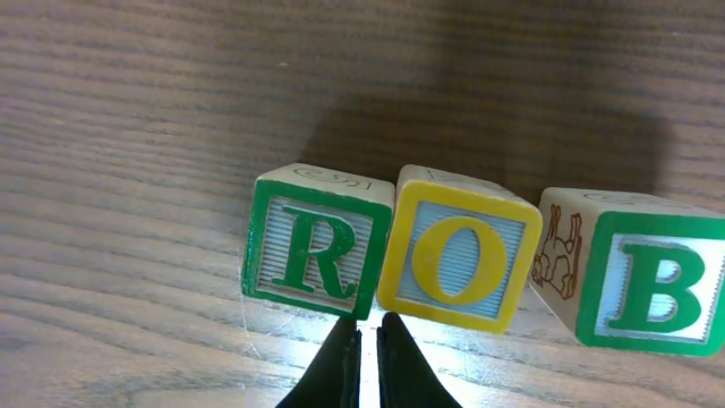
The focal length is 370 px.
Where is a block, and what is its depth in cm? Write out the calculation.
Pixel: (467, 226)
Edge pixels: (390, 235), (530, 265)
Span in pixels = sqrt((530 - 390)^2 + (265 - 235)^2) = 143 px
Real span: about 3.0 cm
Depth = focal length * real span / span in pixels = 370 * 3.0 / 143 = 7.8 cm
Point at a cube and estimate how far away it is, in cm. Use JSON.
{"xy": [628, 271], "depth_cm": 7.5}
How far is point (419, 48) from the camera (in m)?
0.097
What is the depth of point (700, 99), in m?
0.094
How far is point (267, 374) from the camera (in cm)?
12.2
